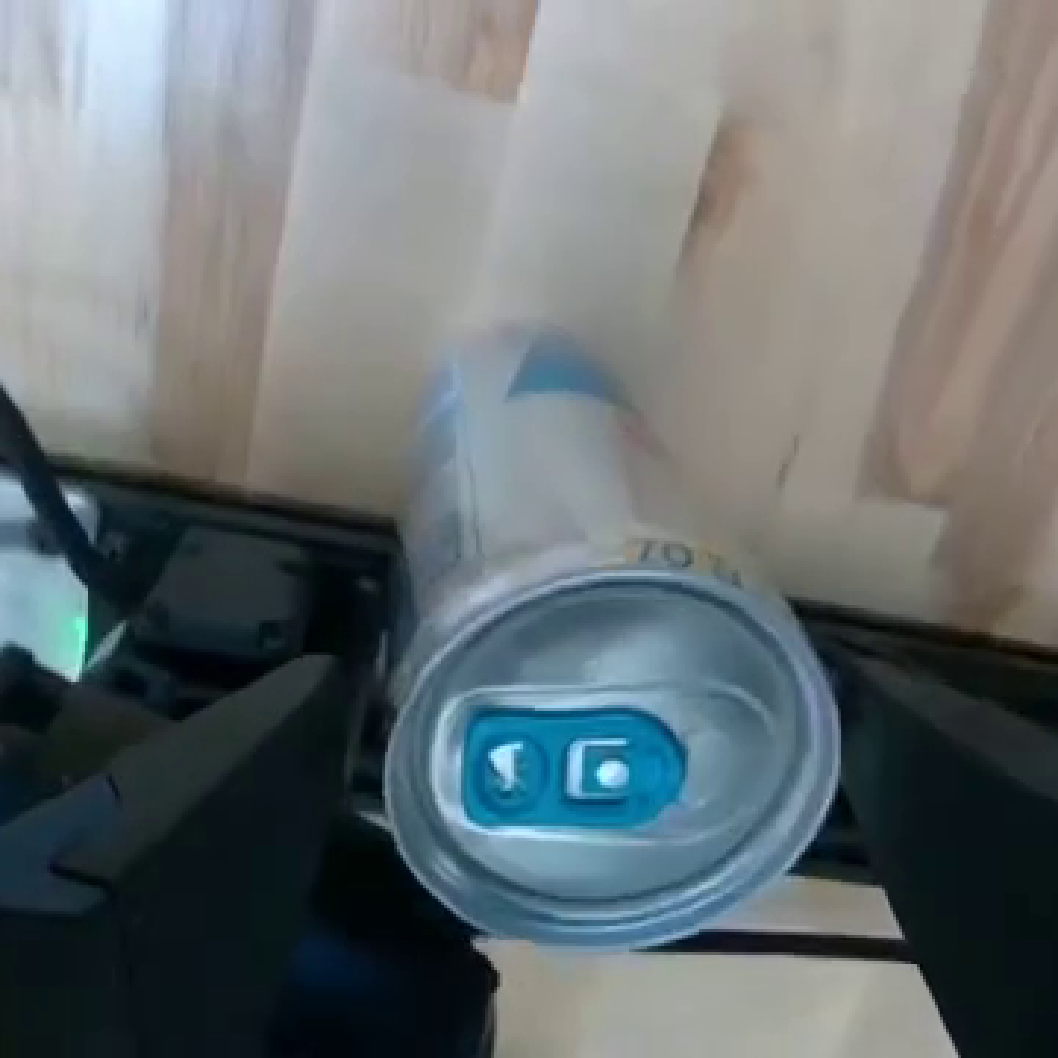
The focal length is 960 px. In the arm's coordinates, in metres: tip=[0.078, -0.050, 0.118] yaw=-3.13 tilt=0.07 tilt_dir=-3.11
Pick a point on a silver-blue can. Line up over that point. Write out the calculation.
Silver-blue can: pixel (598, 692)
Going straight down, the gripper lands at: (581, 691)
Gap right in the image ≈ 0.002 m
Gap up in the image ≈ -0.001 m
Image right, in the arm's axes = (cos(yaw), sin(yaw)) = (cos(-3.13), sin(-3.13)) = (-1.000, -0.012)
Image up, in the arm's axes = (-sin(yaw), cos(yaw)) = (0.012, -1.000)
Move = gap right × image right + gap up × image up = 0.002 × (-1.000, -0.012) + (-0.001) × (0.012, -1.000) = (-0.002, 0.001) m
New position = tip + move = (0.078, -0.050) + (-0.002, 0.001) = (0.076, -0.049) m
Distance to move = √((-0.002)² + 0.001²) = 0.002 m
Lined up before the move (within 0.02 m)? 0.002 < 0.02, so yes
